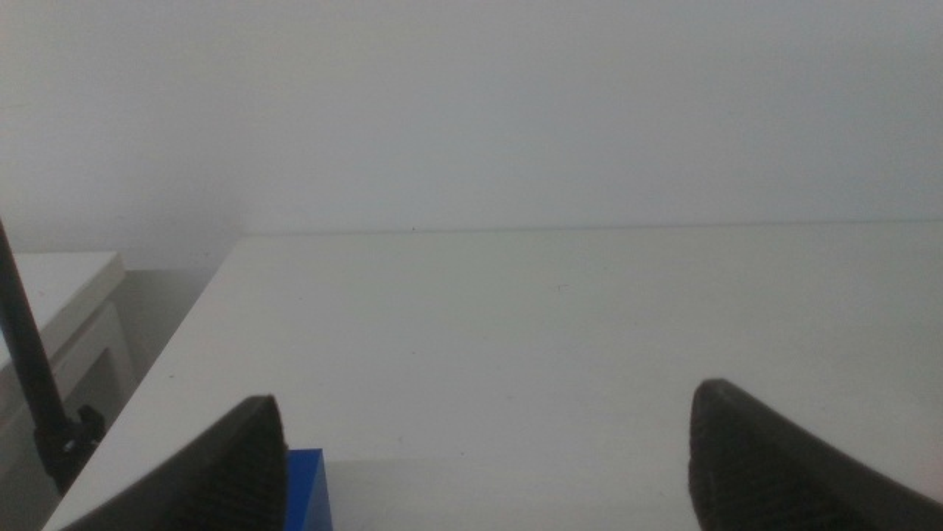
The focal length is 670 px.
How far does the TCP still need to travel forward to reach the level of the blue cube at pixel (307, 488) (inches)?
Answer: 5.1 in
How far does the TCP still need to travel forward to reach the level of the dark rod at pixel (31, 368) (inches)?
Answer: 10.9 in
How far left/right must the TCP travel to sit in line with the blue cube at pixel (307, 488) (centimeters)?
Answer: left: 7.3 cm
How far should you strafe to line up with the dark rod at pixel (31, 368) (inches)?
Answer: left: 11.2 in
